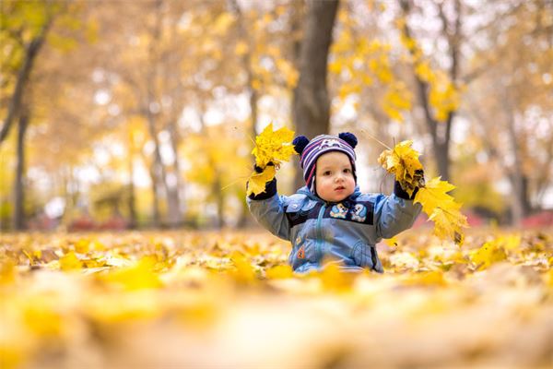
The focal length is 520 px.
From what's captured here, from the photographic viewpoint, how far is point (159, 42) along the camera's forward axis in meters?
15.7

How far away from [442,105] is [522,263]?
668 cm

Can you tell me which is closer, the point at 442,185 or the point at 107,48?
the point at 442,185

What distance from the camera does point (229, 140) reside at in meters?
22.8

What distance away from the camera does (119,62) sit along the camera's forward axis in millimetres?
15812

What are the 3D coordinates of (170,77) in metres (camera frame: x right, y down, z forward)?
(-3.29, -3.32, 16.08)

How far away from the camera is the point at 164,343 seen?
827 millimetres

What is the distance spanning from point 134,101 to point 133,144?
4.39m

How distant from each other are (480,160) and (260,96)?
24.1 meters

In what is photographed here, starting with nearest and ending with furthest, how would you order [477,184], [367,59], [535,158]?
[367,59], [535,158], [477,184]

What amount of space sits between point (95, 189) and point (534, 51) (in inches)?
1009

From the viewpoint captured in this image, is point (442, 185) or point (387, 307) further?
point (442, 185)

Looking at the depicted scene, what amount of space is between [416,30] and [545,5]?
3160mm

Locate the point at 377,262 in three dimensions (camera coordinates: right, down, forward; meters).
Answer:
(0.50, 0.39, 2.57)

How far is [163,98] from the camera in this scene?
16656mm

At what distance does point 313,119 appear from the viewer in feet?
20.7

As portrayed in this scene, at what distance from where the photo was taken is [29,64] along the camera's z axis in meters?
10.4

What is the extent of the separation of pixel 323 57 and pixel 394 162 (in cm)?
432

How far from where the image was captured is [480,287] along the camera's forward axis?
1.38 meters

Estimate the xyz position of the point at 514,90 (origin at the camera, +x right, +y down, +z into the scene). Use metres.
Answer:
(8.29, -3.26, 17.94)

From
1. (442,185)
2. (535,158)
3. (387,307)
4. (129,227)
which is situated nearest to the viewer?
(387,307)

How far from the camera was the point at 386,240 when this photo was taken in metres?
2.76

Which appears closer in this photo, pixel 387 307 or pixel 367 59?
pixel 387 307
